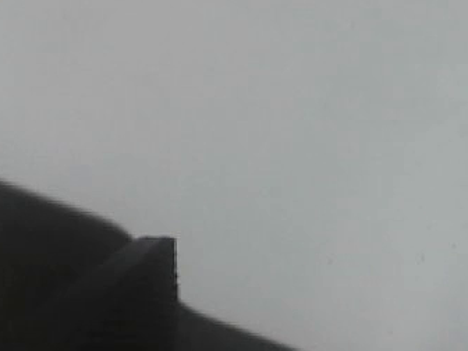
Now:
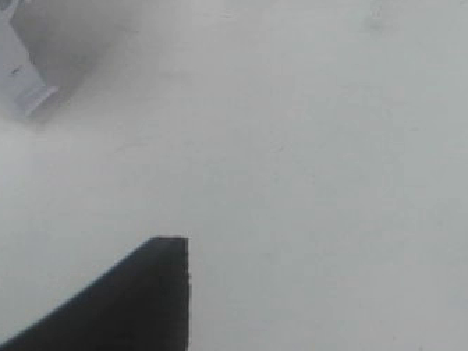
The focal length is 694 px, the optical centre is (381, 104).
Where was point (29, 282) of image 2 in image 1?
[102, 45]
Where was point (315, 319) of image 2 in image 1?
[375, 177]
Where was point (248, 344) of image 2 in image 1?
[303, 179]
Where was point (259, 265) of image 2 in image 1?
[333, 103]
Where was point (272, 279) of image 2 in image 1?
[342, 121]
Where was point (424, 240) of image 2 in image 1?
out of view
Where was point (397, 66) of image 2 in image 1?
out of view
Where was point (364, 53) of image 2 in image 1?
out of view
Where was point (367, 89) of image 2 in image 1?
out of view
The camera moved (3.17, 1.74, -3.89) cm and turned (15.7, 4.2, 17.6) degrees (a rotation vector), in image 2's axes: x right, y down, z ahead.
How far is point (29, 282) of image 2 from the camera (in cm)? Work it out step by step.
Same point in image 1: (102, 45)
Lens distortion: too large to triangulate
Estimated depth ≈ 37.2 cm
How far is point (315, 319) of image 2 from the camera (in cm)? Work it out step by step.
Same point in image 1: (375, 177)
Lens distortion: small
Without the rotation = (375, 177) rotated by (-15.7, -4.2, -17.6) degrees = (377, 384)
Shift in y = 384 − 319 = 65 px
Pixels from centre = 384 − 104 = 280 px
Depth = (focal length × move down − pixels from centre × move ahead) ÷ shift = (694 × 1.74 − 280 × (-3.89)) ÷ 65 = (1207.56 − (-1089.2)) ÷ 65 = 2296.76 ÷ 65 = 35.3 cm
